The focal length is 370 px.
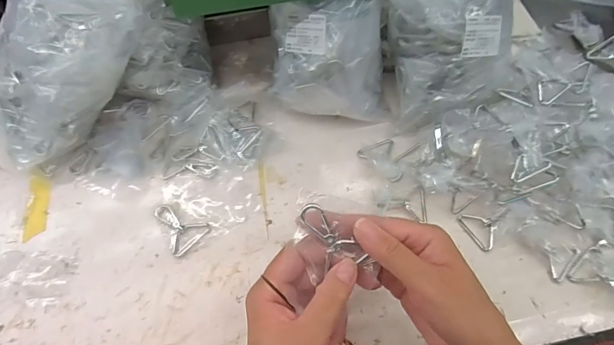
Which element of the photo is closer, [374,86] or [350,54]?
[350,54]

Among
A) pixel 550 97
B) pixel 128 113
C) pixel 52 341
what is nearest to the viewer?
pixel 52 341

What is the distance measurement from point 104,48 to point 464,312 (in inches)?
15.62

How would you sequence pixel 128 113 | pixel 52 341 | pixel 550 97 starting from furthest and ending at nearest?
pixel 128 113 > pixel 550 97 > pixel 52 341

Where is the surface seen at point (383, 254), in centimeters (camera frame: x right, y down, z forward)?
(5.6, 6.1, 27.7)

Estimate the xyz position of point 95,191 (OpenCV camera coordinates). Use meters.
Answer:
(-0.249, 0.022, 0.441)

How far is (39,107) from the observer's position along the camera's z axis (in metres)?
0.398

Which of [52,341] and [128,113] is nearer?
[52,341]

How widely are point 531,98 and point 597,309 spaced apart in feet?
0.743

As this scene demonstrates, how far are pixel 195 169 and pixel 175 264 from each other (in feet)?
0.377

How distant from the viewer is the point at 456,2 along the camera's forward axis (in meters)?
0.368

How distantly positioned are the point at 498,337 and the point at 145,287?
1.085 feet

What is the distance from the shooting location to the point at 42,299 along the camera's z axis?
1.258ft

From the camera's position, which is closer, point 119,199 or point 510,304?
point 510,304

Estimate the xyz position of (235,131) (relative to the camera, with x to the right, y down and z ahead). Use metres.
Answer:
(-0.086, -0.050, 0.452)

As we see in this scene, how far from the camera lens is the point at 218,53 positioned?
54.5 centimetres

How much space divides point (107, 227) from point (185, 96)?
0.182 m

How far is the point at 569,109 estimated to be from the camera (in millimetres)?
436

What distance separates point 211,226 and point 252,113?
15.9 cm

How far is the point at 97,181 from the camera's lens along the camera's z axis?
44.5 centimetres

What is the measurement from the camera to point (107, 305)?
15.09 inches

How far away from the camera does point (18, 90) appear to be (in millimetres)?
397

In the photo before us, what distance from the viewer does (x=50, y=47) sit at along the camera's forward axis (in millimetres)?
369
